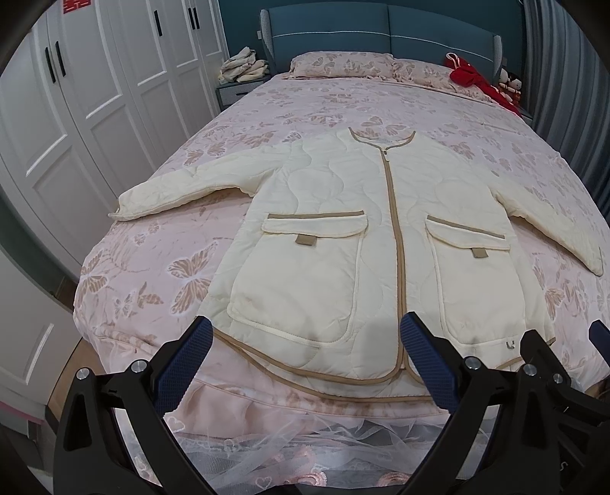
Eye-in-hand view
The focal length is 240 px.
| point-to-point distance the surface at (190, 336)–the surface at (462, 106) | 139.1 centimeters |
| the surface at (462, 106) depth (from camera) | 85.1 centimeters |
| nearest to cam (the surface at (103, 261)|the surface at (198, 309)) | the surface at (198, 309) |
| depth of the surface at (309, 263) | 30.7 centimeters |
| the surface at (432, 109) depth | 77.1 centimeters |
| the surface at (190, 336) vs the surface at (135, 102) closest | the surface at (190, 336) |
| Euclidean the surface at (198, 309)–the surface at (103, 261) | 33.2 centimeters |
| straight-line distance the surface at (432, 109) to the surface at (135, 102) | 151.5 centimeters |
